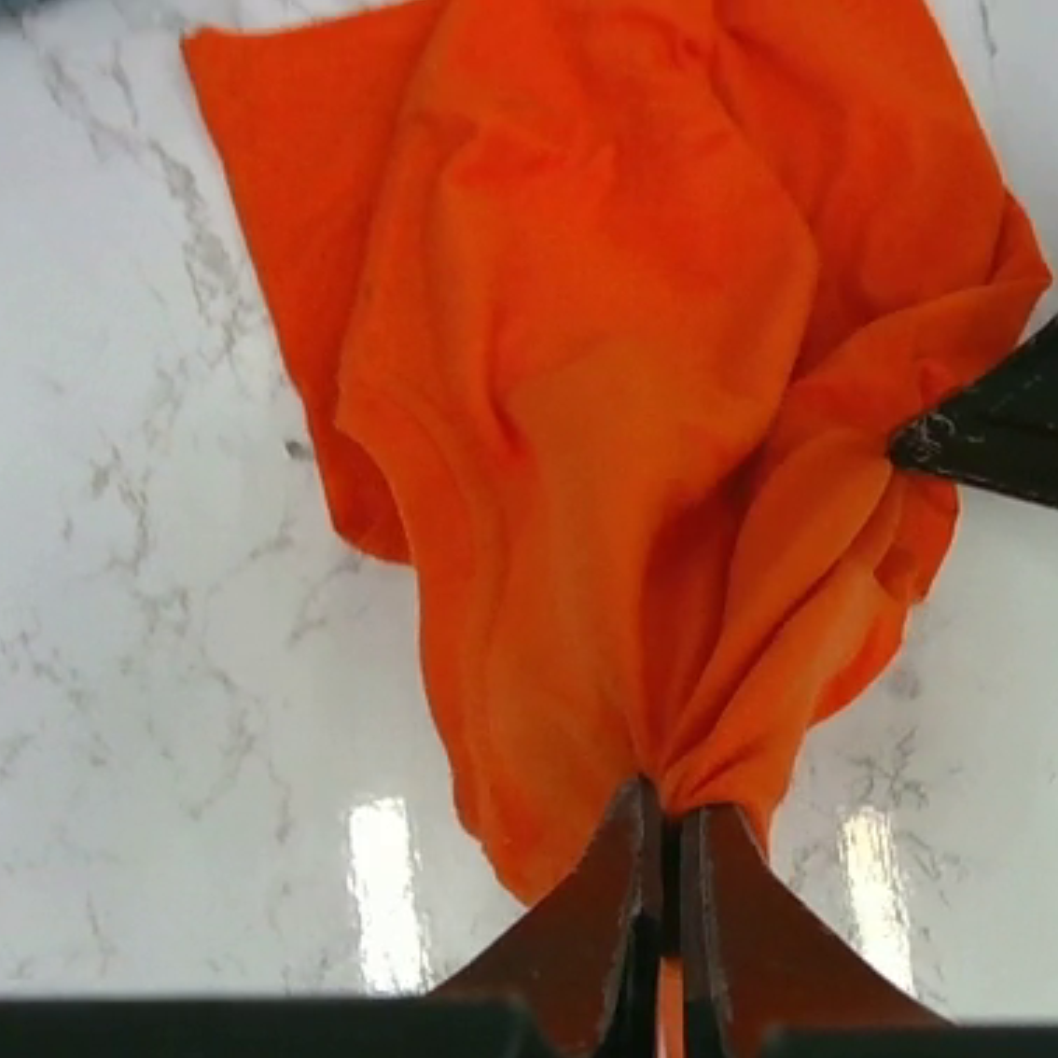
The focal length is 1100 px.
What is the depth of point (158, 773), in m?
0.39
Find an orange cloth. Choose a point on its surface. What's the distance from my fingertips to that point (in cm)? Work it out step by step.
Where the fingertips would meet: at (675, 808), depth ≈ 14.9 cm
Orange cloth: at (619, 267), depth ≈ 39.3 cm
Forward = object depth − fingertip depth = 39.3 − 14.9 = 24.4 cm
Right of the fingertips ≈ -2.3 cm
Down from the fingertips ≈ -16.4 cm
Straight-line distance = √(forward² + right² + down²) = √(24.4² + (-2.3)² + (-16.4)²) = 29.5 cm
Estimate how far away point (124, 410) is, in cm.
40.2
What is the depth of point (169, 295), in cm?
41.0
